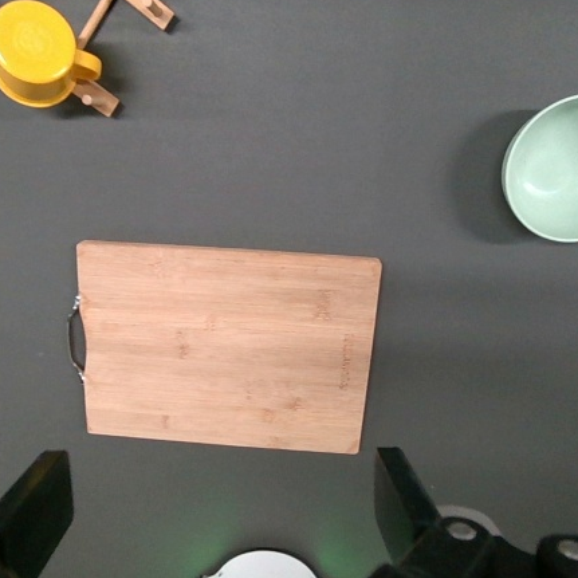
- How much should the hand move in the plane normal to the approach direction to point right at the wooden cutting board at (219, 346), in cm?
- left: 3.4 cm and down: 4.4 cm
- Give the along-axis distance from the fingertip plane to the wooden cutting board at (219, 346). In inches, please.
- about 16.7 in
